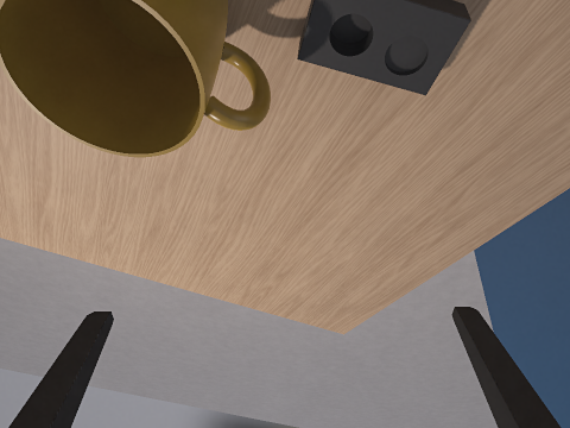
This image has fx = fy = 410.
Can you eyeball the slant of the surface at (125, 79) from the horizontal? Approx. 86°.
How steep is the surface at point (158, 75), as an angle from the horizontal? Approx. 84°.
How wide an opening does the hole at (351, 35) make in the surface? Approx. 2 centimeters.
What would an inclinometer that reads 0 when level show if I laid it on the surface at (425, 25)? Approx. 0°.
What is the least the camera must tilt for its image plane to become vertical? Approx. 39°.
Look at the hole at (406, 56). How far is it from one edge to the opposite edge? Approx. 2 centimeters.
